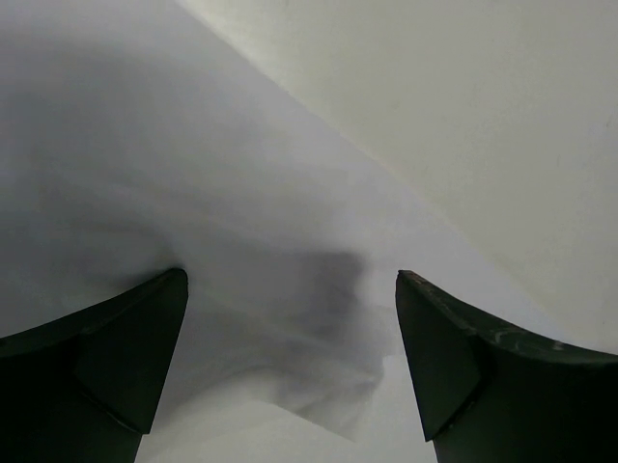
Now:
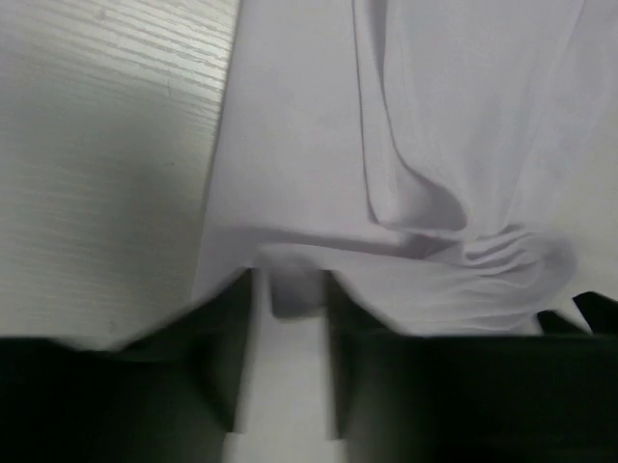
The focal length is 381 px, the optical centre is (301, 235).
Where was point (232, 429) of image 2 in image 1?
on the gripper
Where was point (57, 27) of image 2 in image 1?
out of view
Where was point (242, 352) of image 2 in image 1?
on the gripper
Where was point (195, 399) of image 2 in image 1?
on the gripper
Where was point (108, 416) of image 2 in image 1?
on the gripper
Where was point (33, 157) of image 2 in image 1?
out of view
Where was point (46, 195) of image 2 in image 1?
out of view
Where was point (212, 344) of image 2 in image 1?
on the gripper
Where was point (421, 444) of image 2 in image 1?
on the gripper
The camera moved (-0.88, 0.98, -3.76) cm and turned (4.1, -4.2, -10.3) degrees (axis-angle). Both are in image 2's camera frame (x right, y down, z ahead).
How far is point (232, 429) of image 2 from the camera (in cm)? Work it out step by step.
Same point in image 1: it moves with the camera, so can't triangulate
Estimated depth ≈ 10.1 cm
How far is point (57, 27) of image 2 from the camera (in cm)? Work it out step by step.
Same point in image 1: out of view, so can't triangulate
Estimated depth ≈ 13.8 cm
